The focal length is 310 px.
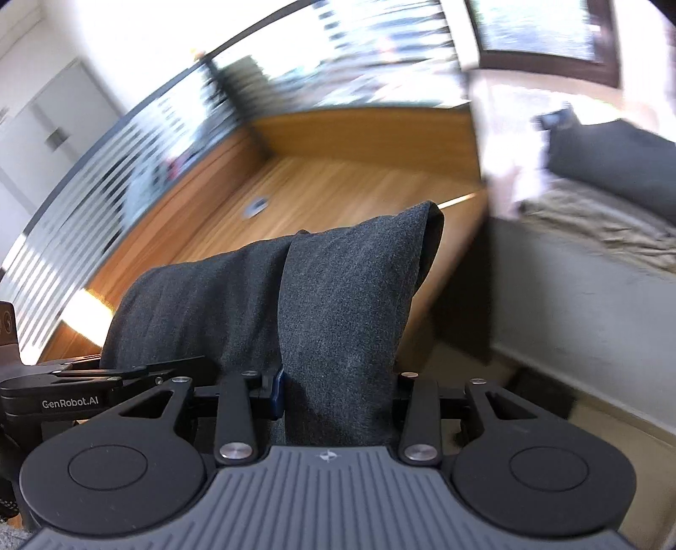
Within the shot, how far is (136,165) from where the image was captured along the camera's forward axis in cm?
60.0

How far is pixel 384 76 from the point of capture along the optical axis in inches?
15.89

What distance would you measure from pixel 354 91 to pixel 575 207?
408mm

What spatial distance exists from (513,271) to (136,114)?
2.941ft

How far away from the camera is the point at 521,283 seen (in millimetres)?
557

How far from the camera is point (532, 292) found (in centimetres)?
55.4

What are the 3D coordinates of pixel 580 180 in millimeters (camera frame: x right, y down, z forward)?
(354, -137, 315)

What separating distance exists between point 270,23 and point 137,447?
635mm

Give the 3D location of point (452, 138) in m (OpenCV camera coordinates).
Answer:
(0.182, -0.205, 0.401)

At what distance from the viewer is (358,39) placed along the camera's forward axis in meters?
0.372

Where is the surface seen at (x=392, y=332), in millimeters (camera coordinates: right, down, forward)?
(21, 18, 100)

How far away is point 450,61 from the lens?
31.1cm

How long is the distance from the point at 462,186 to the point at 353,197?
189 millimetres

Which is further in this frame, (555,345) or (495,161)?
(555,345)

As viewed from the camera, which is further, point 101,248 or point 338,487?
point 101,248

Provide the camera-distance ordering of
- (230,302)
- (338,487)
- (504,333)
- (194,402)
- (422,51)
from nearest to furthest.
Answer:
(338,487) < (194,402) < (230,302) < (422,51) < (504,333)

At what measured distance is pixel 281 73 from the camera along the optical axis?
1.727 ft

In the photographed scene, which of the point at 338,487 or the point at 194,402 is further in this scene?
the point at 194,402

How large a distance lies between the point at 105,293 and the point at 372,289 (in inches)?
30.87

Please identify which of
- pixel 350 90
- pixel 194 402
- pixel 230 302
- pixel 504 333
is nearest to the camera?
pixel 194 402

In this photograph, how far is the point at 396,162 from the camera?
525 mm

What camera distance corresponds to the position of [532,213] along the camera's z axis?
0.423 metres

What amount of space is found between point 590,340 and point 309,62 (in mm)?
804
